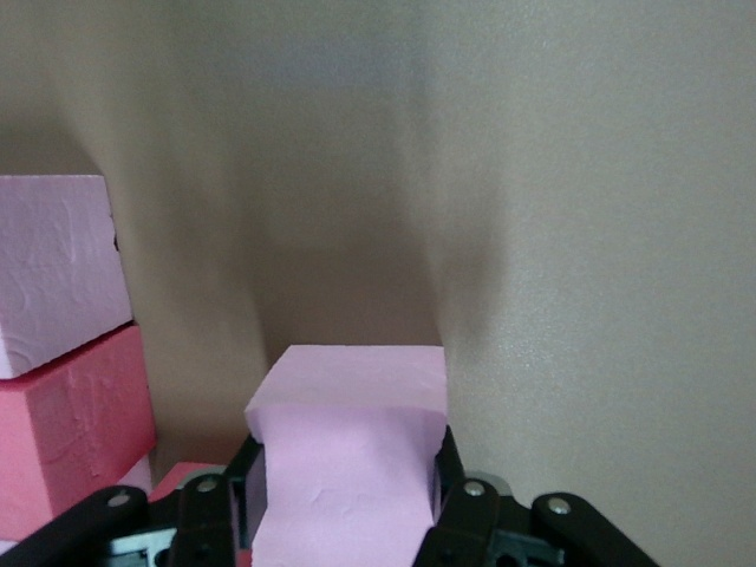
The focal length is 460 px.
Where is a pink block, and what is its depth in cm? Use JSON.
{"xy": [64, 295], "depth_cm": 16.1}
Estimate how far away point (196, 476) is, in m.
0.121
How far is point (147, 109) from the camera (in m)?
0.172
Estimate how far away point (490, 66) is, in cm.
15.5
